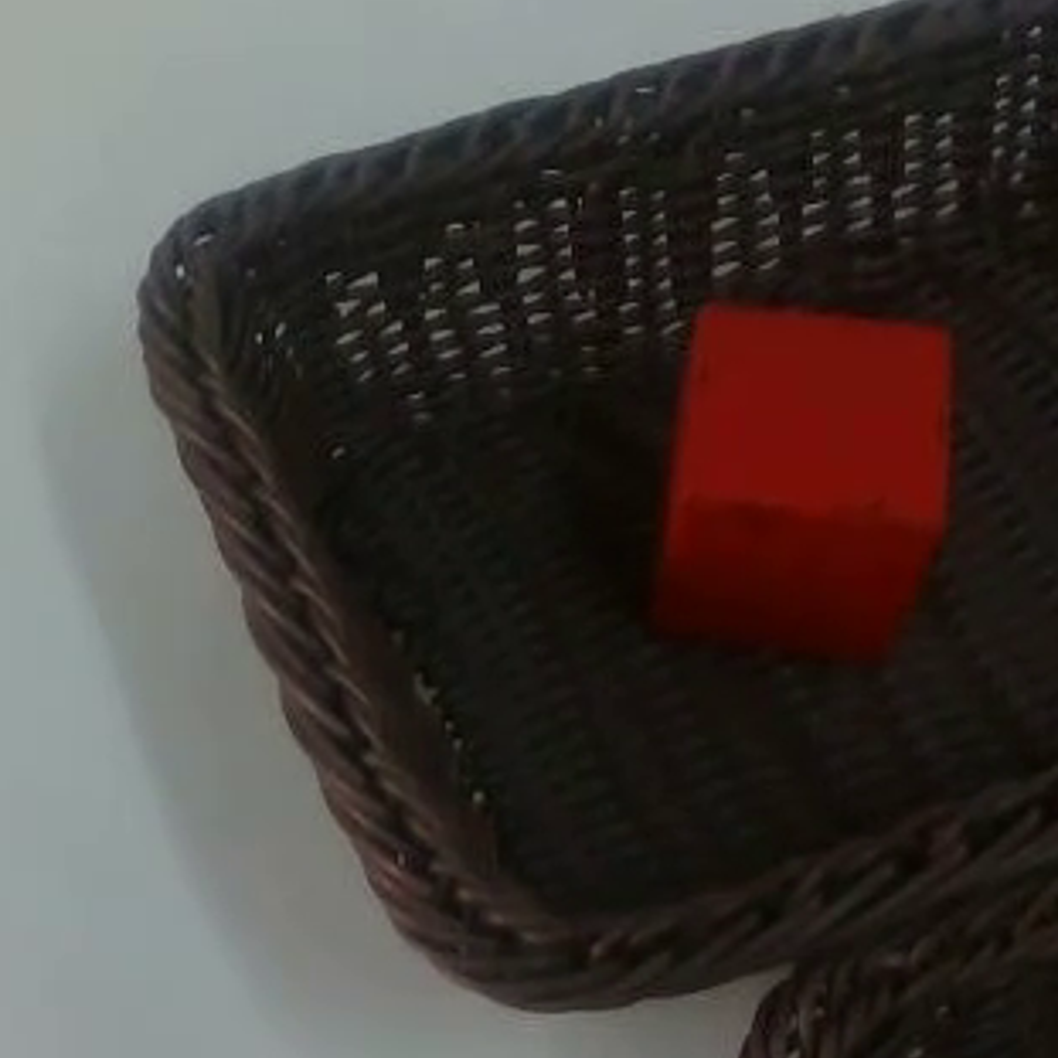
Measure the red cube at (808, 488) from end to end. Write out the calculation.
Physical span: about 6.8 cm
Edge pixels: (788, 652), (829, 318)
Apparent span = sqrt((829 - 788)^2 + (652 - 318)^2) = 337 px
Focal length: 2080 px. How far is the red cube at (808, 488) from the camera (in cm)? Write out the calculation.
Depth = focal length * physical span / apparent span = 2080 * 6.8 / 337 = 42.0 cm
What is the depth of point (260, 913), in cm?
42.3
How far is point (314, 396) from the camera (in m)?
0.451
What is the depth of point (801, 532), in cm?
39.8
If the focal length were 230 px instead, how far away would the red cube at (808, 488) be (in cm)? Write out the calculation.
Depth = focal length * physical span / apparent span = 230 * 6.8 / 337 = 4.6 cm
